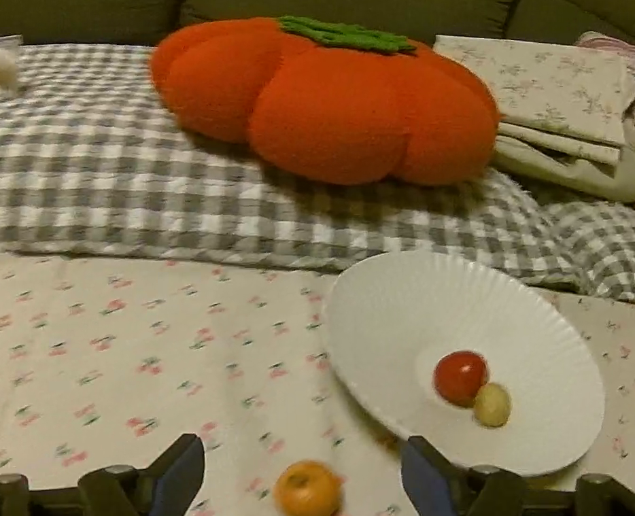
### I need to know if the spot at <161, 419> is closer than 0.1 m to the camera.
no

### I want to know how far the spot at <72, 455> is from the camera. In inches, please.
9.8 in

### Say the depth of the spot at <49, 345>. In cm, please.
31.1 cm

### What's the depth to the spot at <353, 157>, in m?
0.408 m

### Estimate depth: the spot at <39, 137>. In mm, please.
408 mm

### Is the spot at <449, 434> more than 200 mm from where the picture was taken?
yes

